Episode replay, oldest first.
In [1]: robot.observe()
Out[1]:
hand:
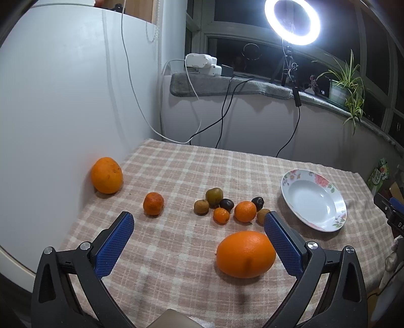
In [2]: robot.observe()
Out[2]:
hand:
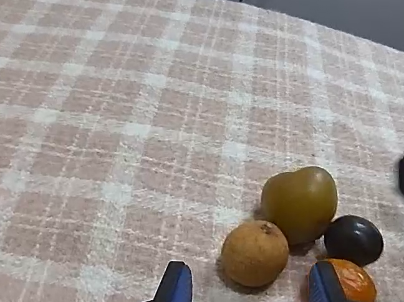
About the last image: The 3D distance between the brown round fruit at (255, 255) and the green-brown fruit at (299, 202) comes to 29 millimeters.
